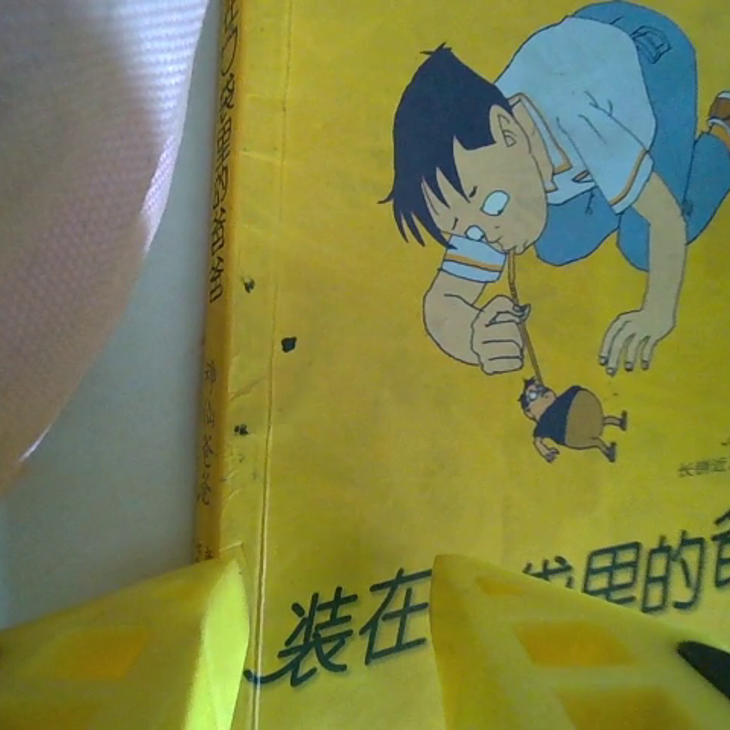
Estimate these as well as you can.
Relative to the gripper, the book at (508, 259) is on the right.
Looking down the gripper's axis, the fingertips are behind the book at (508, 259) by 4.1cm.
To face the book at (508, 259) head-on, the arm should shift in its camera frame up.
